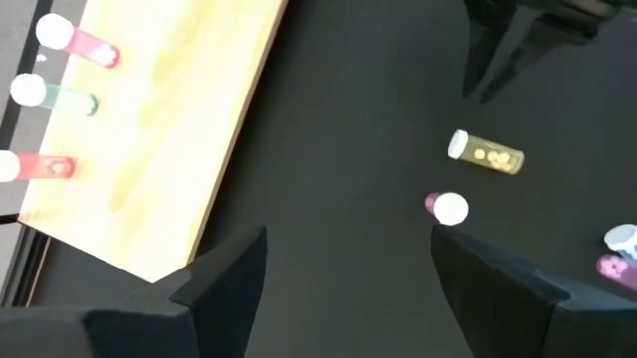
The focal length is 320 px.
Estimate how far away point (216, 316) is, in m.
0.07
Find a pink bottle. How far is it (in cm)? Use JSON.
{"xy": [61, 36], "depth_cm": 27.1}
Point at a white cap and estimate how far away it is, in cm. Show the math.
Position in the image: (27, 89)
Endpoints: (28, 74), (28, 105)
Span in pixels = 105 - 74 = 31 px
Actual span ≈ 2.7 cm
Depth = focal length × actual span / span in pixels = 320 × 2.7 / 31 = 27.9 cm
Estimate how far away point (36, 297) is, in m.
0.40
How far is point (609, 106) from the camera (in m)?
0.30
